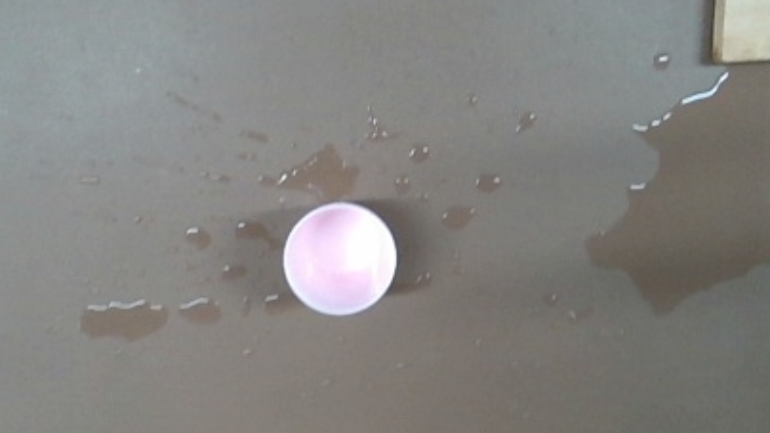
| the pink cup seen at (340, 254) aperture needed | 7.9 cm |
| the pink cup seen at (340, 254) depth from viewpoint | 54.3 cm |
